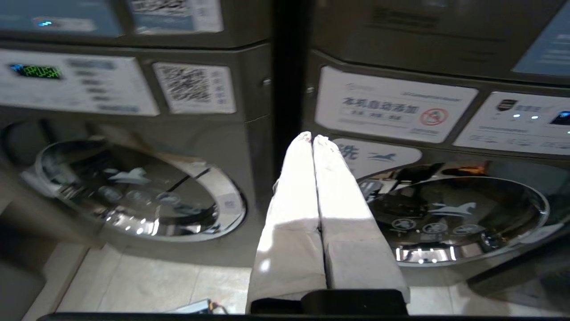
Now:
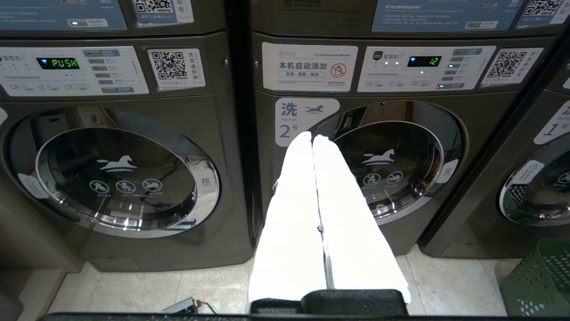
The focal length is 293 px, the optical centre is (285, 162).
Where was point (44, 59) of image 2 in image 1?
[17, 66]
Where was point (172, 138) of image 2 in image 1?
[190, 161]
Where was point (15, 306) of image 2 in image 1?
[37, 280]
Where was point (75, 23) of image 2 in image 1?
[46, 23]
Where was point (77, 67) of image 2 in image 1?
[61, 77]
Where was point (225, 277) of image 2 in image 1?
[244, 279]
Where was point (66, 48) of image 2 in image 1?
[44, 55]
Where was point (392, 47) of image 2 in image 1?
[538, 95]
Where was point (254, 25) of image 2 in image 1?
[315, 40]
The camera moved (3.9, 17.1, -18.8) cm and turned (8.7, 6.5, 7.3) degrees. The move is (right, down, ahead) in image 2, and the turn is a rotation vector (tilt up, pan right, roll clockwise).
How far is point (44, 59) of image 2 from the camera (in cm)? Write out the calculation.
Match in image 1: (17, 66)
Lens distortion: small
Without the rotation = (17, 66) rotated by (-8.7, -6.5, -7.3) degrees = (-50, 144)
Shift in x = -50 - 44 = -94 px
Pixels from centre = -50 - 285 = -335 px
Depth = (focal length × move right - pixels from centre × move ahead) / shift = (293 × 3.9 - (-335) × (-18.8)) / (-94) = (1142.7 - 6298) / (-94) = -5155.3 / (-94) = 54.8 cm
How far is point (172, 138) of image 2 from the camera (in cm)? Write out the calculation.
Match in image 1: (190, 161)
Lens distortion: small
Without the rotation = (190, 161) rotated by (-8.7, -6.5, -7.3) degrees = (154, 222)
Shift in y = 222 - 138 = 84 px
Pixels from centre = 222 - 162 = 60 px
Depth = (focal length × move down - pixels from centre × move ahead) / shift = (293 × 17.1 - 60 × (-18.8)) / 84 = (5010.3 - (-1128)) / 84 = 6138.3 / 84 = 73.1 cm
